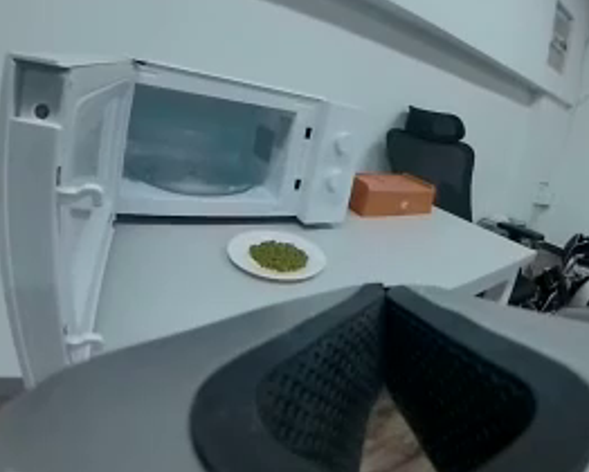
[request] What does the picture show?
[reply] A gripper faces a white table with an open microwave, a white plate of small green items and an orange box, with a black chair behind.
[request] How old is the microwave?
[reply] I can't tell the microwave's age from the photo.
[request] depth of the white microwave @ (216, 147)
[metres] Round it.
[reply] around 0.83 meters
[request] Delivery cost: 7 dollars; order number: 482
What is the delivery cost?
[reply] 7 dollars
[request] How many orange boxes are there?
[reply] Just one
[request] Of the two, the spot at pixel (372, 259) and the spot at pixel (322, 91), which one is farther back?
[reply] the spot at pixel (322, 91)
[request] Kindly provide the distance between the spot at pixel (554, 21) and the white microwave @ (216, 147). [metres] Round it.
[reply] around 2.67 meters
